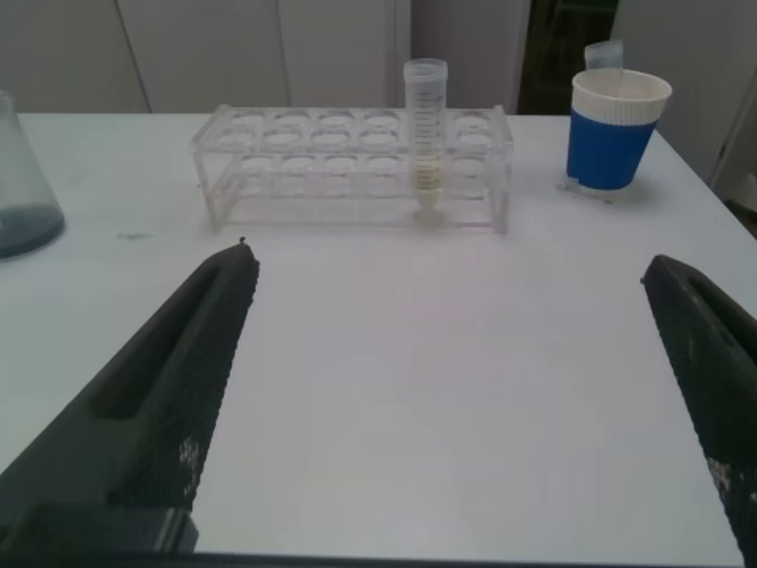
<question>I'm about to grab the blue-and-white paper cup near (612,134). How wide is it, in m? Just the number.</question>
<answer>0.062</answer>
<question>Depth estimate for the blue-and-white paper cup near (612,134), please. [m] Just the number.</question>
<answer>0.414</answer>
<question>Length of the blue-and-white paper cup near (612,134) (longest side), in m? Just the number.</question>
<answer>0.107</answer>
